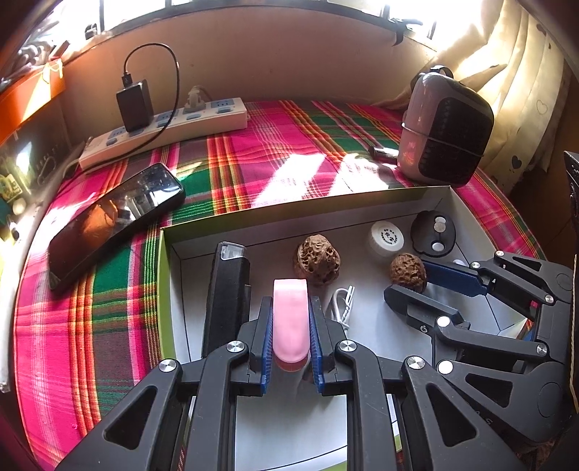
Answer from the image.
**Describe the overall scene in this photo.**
A black robotic gripper reaches over a shallow container of small items on a table with a checked cloth. Other objects, including electrical items, sit around the container. Sunlight falls across the table from windows behind it.

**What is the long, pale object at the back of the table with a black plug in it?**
A power strip

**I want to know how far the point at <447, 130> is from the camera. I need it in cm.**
15.9 centimeters

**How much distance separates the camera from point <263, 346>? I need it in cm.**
7.9 centimeters

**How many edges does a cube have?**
Twelve

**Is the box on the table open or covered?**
Open at the top

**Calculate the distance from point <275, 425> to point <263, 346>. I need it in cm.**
5.7 centimeters

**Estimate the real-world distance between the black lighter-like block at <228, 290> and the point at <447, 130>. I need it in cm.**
23.9 centimeters

